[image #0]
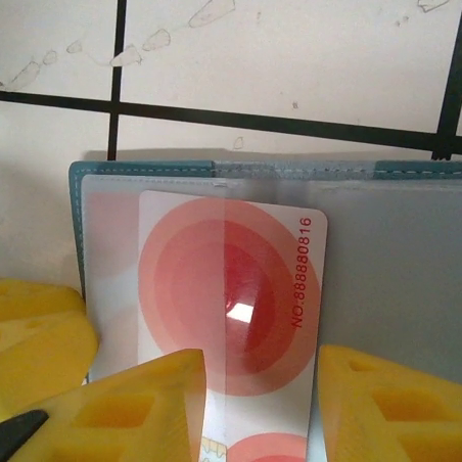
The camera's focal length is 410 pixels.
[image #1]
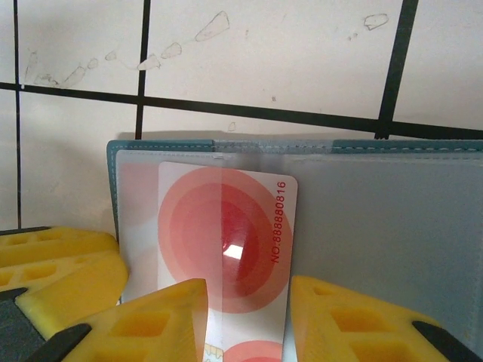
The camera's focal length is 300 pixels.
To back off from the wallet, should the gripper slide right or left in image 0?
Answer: Left.
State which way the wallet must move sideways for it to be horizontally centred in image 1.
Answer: Left.
